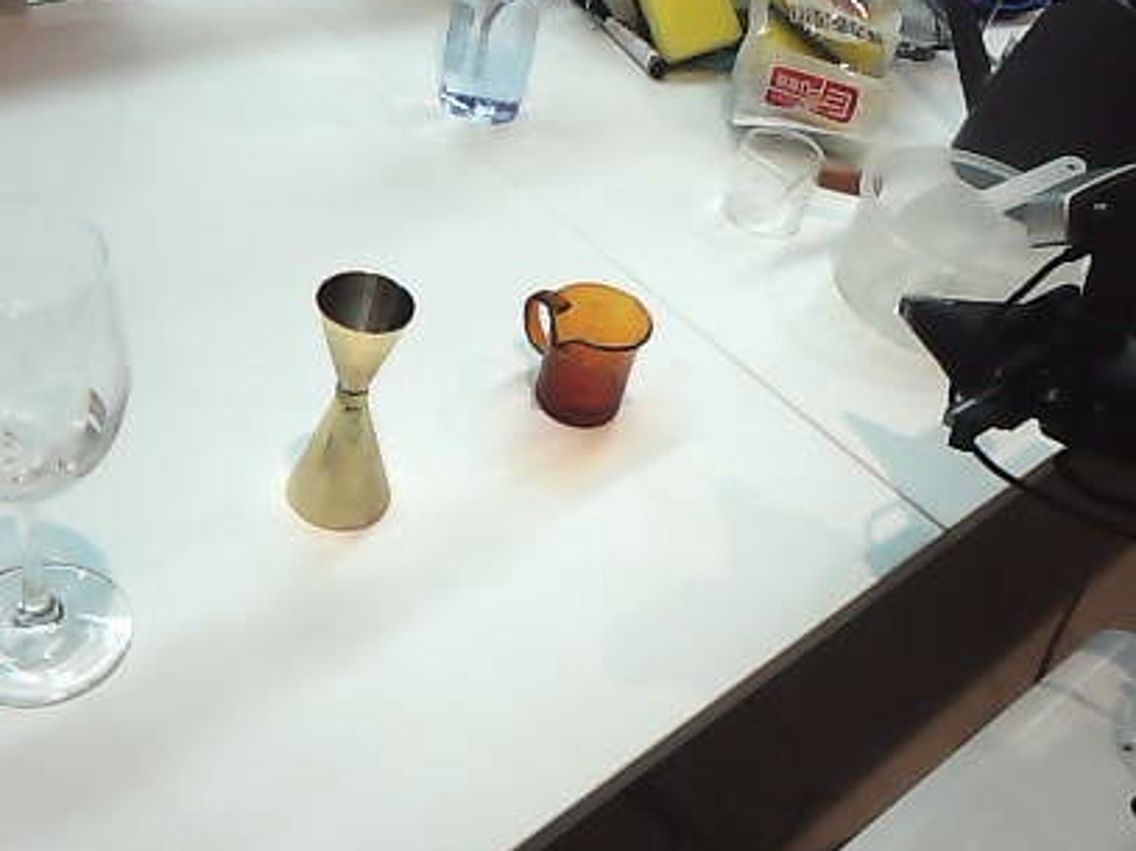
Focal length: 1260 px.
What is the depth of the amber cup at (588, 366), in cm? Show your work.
True size ≈ 8.0 cm
Edges: (588, 283), (588, 425)
Size in pixels = 425 - 283 = 142 px
Distance from the camera = focal length × true size / size in pixels = 1260 × 8.0 / 142 = 71.0 cm
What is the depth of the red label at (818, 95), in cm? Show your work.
True size ≈ 7.0 cm
Edges: (767, 83), (857, 105)
Size in pixels = √((857 - 767)² + (105 - 83)²) = 93 px
Distance from the camera = focal length × true size / size in pixels = 1260 × 7.0 / 93 = 94.8 cm
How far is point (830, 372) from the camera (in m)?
0.81
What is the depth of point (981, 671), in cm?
162.6
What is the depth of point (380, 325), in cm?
57.0
